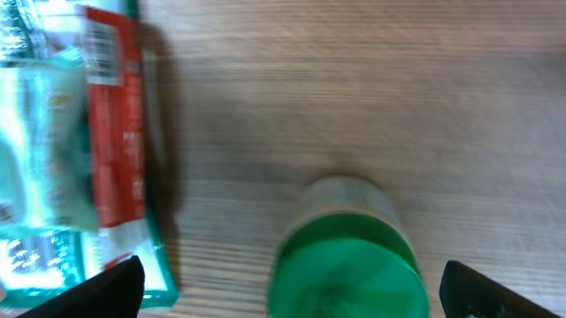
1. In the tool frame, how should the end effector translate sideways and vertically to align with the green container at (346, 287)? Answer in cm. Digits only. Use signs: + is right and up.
[2.1, -2.2]
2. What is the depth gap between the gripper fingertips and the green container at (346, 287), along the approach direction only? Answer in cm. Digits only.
1.7
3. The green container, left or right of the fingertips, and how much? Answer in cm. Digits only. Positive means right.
2.1
